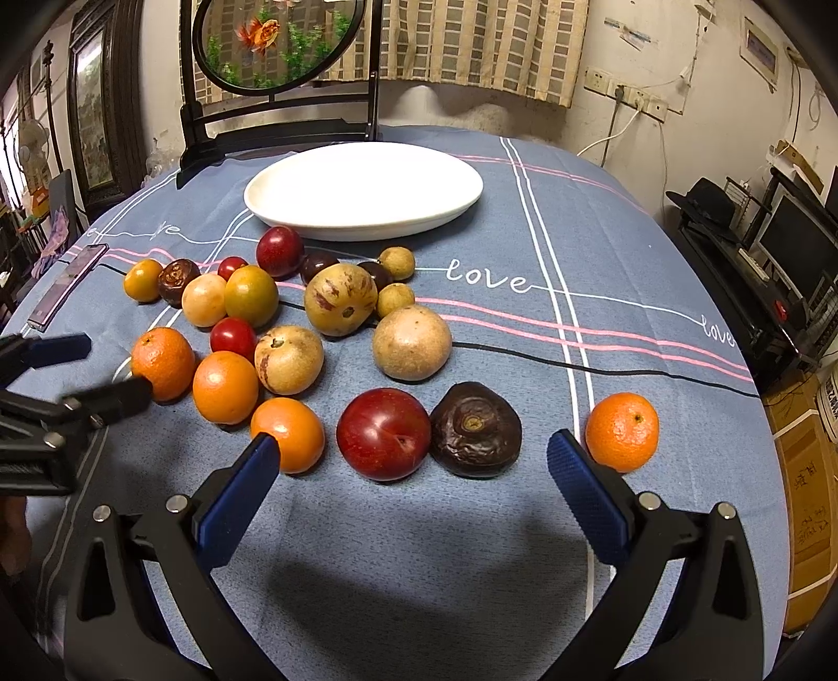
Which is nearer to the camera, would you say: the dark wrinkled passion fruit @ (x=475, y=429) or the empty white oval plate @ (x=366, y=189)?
The nearer one is the dark wrinkled passion fruit.
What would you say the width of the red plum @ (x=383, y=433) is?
That'd be about 40 mm.
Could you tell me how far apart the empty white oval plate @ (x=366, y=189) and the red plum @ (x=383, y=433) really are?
Around 304 mm.
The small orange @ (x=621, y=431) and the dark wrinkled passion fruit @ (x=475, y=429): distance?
Just about 77 mm.
